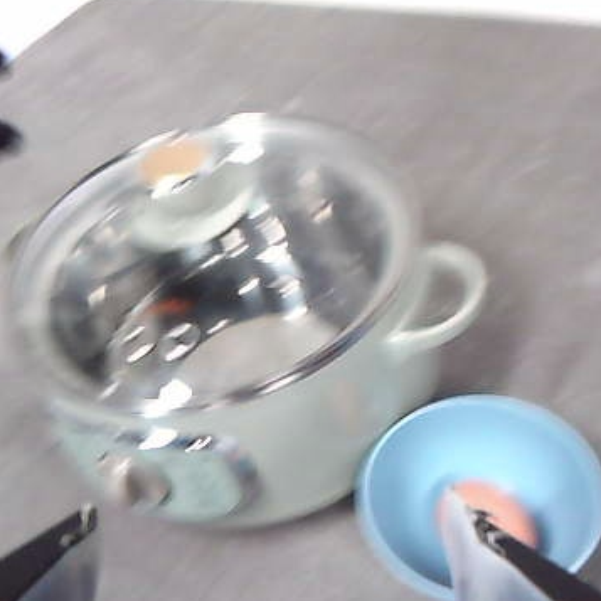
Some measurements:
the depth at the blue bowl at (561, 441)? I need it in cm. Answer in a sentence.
In camera coordinates, the blue bowl at (561, 441) has a depth of 40.0 centimeters.
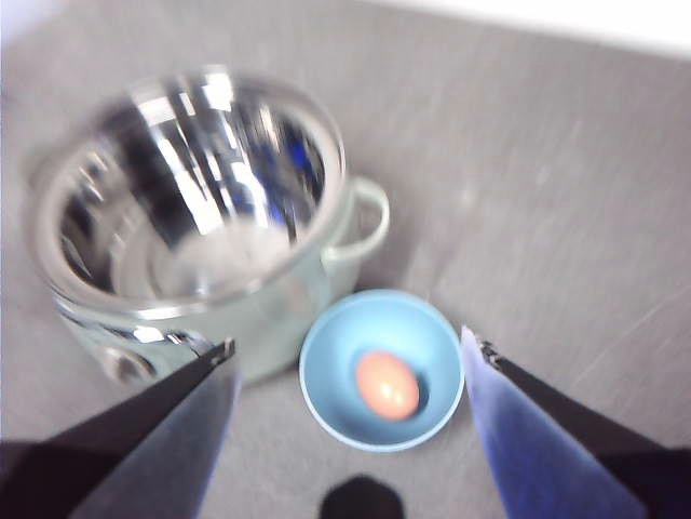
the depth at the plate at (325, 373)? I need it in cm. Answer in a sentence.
In camera coordinates, the plate at (325, 373) has a depth of 37.9 centimeters.
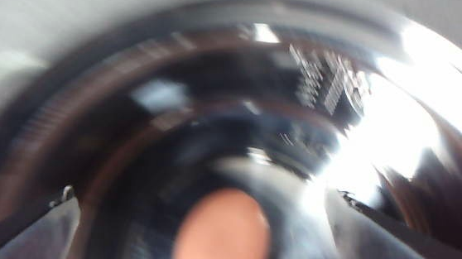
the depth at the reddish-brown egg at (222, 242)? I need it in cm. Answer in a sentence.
In camera coordinates, the reddish-brown egg at (222, 242) has a depth of 17.1 centimeters.
